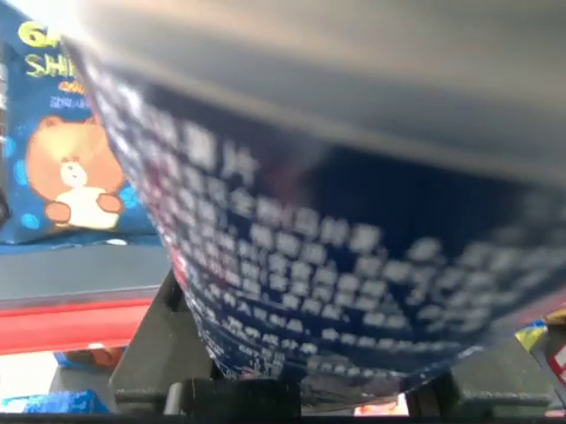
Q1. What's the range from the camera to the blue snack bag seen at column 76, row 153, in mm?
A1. About 290 millimetres

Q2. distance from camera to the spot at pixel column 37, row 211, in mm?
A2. About 308 millimetres

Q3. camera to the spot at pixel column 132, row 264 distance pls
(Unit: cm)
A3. About 33.1 centimetres

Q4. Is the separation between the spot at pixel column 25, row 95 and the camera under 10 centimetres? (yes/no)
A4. No

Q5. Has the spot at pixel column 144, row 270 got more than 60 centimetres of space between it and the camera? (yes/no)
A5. No

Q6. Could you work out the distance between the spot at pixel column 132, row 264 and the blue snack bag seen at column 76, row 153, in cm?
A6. About 10.2 centimetres

